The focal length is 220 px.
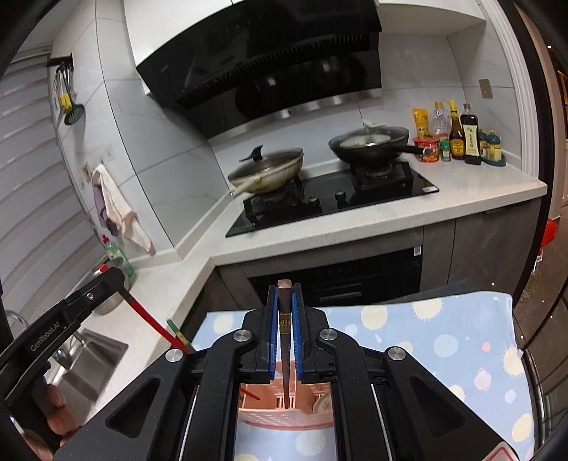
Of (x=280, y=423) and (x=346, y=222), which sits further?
(x=346, y=222)

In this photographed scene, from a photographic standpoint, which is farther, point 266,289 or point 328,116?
point 328,116

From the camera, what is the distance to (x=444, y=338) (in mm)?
280

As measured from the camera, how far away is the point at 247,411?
0.612ft

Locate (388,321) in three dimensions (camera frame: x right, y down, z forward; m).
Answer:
(0.192, 0.154, 0.359)

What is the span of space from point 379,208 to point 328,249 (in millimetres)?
197

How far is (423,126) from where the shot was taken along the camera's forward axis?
0.81 metres

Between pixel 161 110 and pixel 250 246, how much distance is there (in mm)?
710

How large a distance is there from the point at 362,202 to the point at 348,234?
0.480ft

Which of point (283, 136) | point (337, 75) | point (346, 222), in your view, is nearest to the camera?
point (346, 222)

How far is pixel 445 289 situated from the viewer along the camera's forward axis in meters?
0.36

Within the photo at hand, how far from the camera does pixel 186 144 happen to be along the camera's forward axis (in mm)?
871

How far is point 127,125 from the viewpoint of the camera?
543 millimetres

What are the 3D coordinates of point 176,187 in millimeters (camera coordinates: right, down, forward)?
(-432, -203, 785)

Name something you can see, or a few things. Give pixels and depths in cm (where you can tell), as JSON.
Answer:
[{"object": "green-tipped stick", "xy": [176, 331], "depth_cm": 23.2}, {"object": "dark brown chopstick", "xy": [284, 340], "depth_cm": 11.7}, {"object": "red stick", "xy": [156, 323]}]

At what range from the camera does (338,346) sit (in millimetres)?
68

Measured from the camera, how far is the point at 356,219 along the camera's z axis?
1.976ft

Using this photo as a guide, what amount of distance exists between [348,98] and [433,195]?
581 millimetres
